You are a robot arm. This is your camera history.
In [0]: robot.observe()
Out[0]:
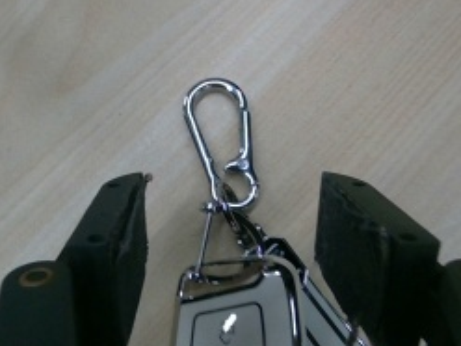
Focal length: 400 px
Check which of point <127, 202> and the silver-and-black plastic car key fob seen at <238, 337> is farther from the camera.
The silver-and-black plastic car key fob seen at <238, 337>.
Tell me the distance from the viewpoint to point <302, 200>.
0.136 m.
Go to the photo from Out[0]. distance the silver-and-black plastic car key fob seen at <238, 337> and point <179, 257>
0.034 m.
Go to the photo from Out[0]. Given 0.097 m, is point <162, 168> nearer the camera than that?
No.
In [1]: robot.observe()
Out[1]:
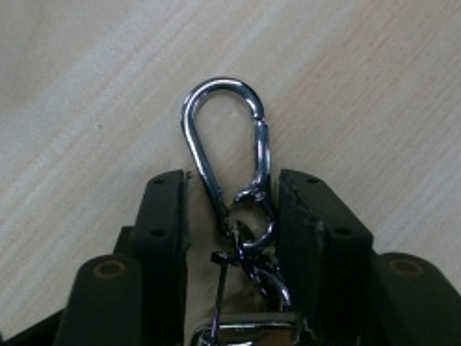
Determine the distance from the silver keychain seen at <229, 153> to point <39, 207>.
0.054 m.
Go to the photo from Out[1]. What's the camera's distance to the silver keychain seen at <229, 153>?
0.110 m.
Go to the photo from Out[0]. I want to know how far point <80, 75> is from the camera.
0.140 m.
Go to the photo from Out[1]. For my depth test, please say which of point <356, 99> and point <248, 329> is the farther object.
Point <356, 99>.
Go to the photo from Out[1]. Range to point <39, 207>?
0.108 m.
